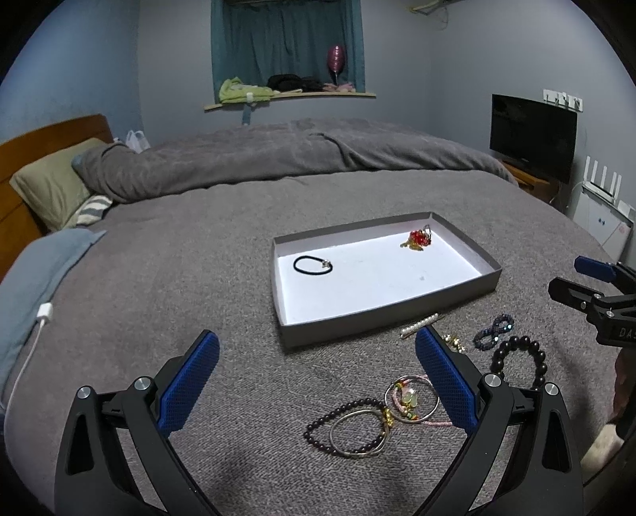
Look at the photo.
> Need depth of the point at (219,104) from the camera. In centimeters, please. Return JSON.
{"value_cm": 175}
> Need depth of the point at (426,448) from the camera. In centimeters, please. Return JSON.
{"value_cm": 14}
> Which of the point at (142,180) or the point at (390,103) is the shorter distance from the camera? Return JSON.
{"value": "point at (142,180)"}
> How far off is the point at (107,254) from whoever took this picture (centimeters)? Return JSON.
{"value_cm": 44}
